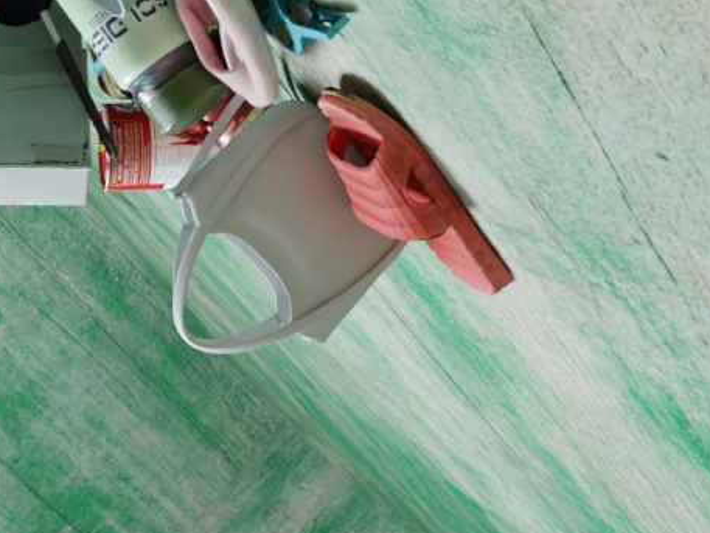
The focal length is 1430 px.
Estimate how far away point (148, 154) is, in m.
1.332
